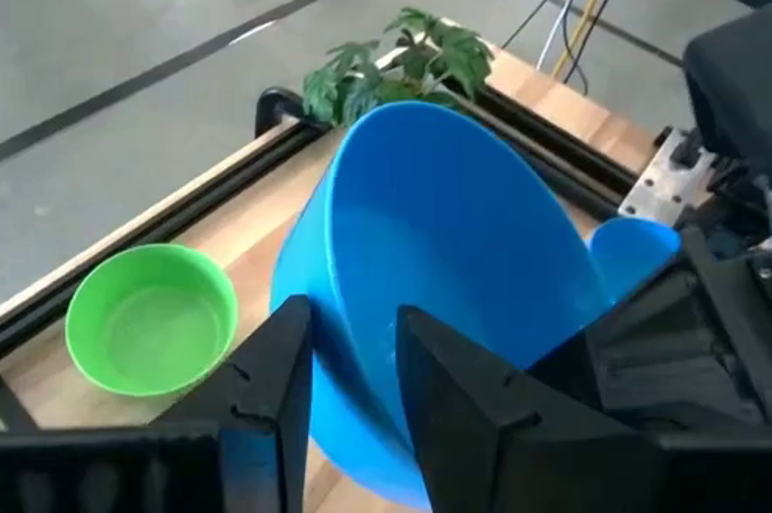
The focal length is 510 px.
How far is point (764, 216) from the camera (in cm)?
42.3
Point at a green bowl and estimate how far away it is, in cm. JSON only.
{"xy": [150, 319], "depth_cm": 39.9}
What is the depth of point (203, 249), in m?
0.447
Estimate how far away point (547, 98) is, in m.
0.622
